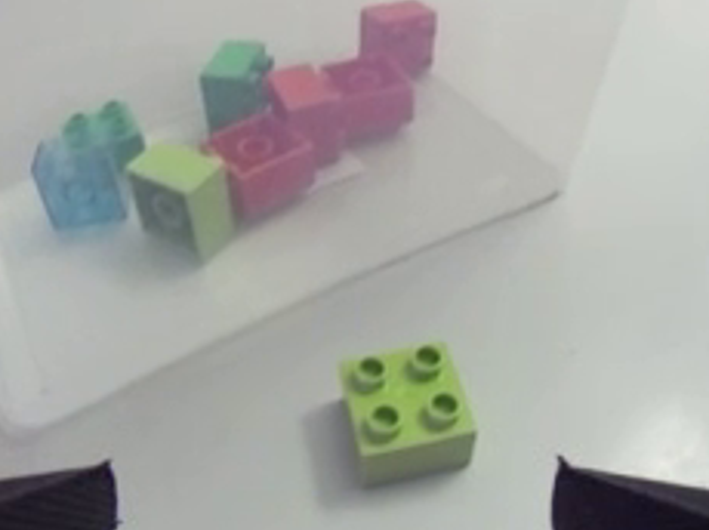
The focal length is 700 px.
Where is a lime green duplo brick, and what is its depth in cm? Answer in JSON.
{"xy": [411, 420], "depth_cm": 18.4}
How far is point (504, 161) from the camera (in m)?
0.235
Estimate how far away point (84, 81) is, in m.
0.136
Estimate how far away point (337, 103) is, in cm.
17.8
